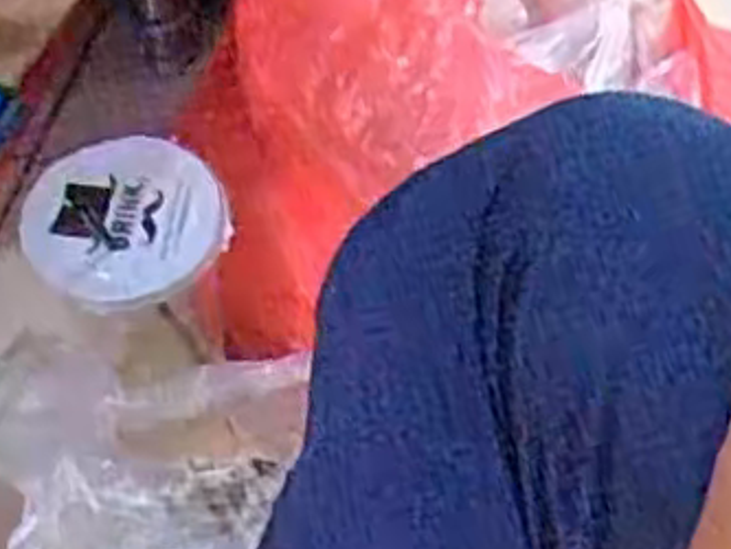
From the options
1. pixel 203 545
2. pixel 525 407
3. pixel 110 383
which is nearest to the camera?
pixel 525 407

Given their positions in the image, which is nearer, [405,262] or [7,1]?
[405,262]

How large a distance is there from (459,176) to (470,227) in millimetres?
21

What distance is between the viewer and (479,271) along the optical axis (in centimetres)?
45.4

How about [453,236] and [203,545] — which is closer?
[453,236]

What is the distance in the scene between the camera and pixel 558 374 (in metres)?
0.46

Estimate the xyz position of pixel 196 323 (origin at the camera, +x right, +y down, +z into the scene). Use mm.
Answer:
(-89, 26, 689)

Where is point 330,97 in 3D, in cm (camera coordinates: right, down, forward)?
(-1.6, -8.0, 59.6)

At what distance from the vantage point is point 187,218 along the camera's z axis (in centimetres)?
56.6

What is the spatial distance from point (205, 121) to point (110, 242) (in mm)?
131

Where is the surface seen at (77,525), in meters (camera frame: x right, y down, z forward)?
(-0.115, 0.101, 0.525)

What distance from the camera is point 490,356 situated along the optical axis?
0.46 meters

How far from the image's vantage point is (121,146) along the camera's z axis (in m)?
0.59

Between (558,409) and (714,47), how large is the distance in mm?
341

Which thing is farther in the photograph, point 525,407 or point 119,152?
point 119,152

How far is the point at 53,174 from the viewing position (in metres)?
0.58

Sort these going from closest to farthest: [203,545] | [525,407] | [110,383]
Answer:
[525,407] → [203,545] → [110,383]

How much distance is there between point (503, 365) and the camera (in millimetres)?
456

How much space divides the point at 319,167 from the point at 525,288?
7.75 inches

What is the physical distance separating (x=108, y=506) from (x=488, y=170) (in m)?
0.21

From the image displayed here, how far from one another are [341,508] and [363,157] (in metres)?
0.18

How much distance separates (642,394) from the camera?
0.46 meters

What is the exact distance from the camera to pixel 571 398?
1.498 ft
